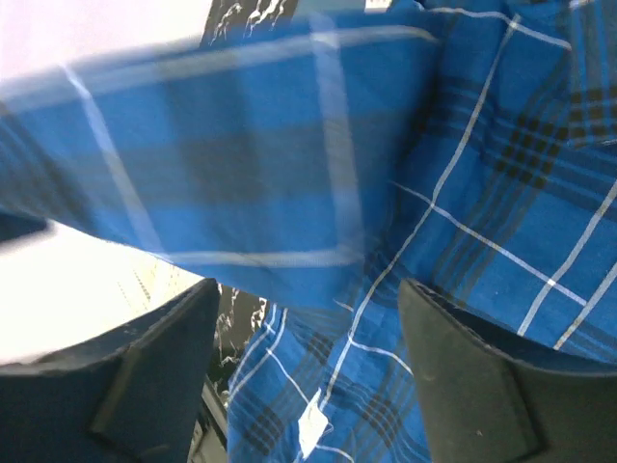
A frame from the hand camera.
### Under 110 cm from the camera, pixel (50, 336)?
Yes.

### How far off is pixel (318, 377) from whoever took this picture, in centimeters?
About 35.5 cm.

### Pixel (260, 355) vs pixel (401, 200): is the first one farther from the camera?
Yes.

